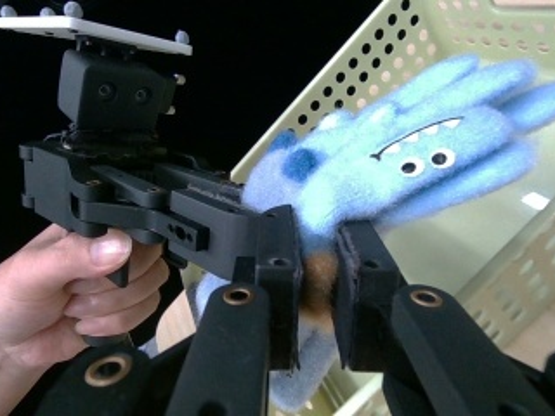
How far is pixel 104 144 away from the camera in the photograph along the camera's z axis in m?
0.187

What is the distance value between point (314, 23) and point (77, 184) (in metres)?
0.820

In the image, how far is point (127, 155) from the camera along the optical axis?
18.5 centimetres

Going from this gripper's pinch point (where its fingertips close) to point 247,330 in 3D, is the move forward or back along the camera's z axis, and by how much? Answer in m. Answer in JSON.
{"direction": "back", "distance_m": 0.060}

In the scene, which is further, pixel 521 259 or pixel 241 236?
pixel 521 259

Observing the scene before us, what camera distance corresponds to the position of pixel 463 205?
0.253 m

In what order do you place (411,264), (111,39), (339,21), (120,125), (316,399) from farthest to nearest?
(339,21) → (411,264) → (316,399) → (120,125) → (111,39)

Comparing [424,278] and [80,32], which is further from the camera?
[424,278]

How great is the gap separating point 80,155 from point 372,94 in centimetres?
23.9

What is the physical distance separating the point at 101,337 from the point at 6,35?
2.315ft

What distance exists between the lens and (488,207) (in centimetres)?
24.1

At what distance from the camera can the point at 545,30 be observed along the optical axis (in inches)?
9.35

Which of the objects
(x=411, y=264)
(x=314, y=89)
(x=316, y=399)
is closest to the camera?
(x=316, y=399)

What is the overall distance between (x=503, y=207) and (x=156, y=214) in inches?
8.21

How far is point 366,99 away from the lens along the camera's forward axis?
320 millimetres

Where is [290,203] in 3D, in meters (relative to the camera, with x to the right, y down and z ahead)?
(0.004, -0.001, 0.124)

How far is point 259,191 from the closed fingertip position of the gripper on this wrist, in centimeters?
3.0

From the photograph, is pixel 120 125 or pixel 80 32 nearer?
pixel 80 32

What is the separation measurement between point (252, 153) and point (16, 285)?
18.6 cm

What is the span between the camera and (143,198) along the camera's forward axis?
0.454 feet

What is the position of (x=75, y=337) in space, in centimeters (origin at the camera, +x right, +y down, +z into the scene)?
(-11.5, 7.3, 21.1)

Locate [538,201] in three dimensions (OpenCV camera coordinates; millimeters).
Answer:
(153, -4, 222)

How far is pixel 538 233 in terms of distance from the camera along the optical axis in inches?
5.46

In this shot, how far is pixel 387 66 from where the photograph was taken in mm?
312

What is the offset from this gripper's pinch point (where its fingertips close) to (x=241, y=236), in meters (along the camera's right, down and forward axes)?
(-0.018, 0.003, 0.008)

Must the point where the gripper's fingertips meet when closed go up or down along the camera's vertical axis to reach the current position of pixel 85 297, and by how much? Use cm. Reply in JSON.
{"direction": "down", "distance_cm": 4.1}

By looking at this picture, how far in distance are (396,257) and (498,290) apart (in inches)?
4.45
